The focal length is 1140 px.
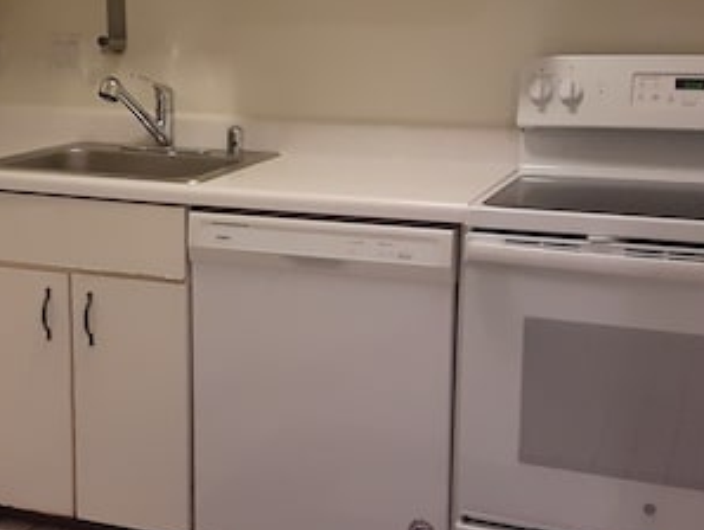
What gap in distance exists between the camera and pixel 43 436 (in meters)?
2.81

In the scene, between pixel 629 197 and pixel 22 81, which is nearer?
pixel 629 197

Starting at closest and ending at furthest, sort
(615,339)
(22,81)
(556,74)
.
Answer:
(615,339) < (556,74) < (22,81)

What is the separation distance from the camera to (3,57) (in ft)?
10.8

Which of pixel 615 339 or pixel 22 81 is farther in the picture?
pixel 22 81

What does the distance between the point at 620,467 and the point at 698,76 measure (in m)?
0.90

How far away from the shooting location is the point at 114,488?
9.10 feet

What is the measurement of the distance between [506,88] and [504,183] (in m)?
0.34

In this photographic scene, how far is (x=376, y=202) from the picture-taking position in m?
2.41

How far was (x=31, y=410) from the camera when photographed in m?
2.80

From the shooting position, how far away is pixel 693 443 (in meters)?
2.25

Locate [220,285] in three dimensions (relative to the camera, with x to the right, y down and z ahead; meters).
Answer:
(-0.30, 0.05, 2.57)

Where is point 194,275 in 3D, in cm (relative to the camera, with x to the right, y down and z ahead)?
(-36, 2, 259)

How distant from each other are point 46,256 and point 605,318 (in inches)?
51.6

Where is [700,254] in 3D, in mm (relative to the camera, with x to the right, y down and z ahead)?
(647, -21, 2176)

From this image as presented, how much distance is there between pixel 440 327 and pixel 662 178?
0.68 m

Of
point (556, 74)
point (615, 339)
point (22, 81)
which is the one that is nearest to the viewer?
point (615, 339)

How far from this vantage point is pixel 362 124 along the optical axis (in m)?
2.98

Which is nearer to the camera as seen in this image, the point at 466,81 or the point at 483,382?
the point at 483,382

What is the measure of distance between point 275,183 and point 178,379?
0.51 metres

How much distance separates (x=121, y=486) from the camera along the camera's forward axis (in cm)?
276

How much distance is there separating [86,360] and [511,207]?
3.60 feet

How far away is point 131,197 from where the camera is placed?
2.59 meters
